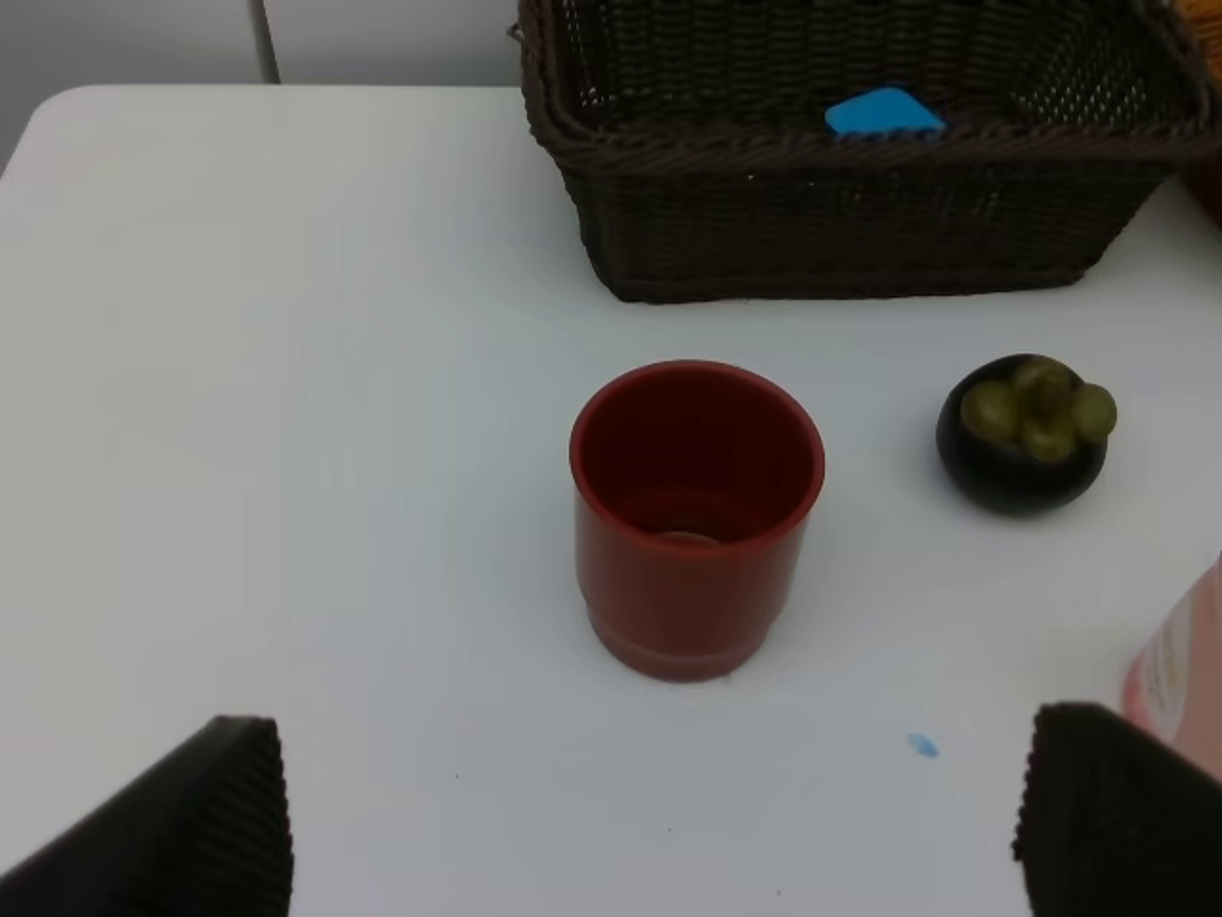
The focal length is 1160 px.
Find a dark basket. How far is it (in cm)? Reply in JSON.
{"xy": [676, 109], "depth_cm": 65.1}
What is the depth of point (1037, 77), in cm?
63.9
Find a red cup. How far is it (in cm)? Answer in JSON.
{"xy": [694, 457], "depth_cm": 43.7}
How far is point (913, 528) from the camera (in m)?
0.48
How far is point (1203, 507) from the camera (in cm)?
49.3
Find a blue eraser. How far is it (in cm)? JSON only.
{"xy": [884, 109], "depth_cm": 60.7}
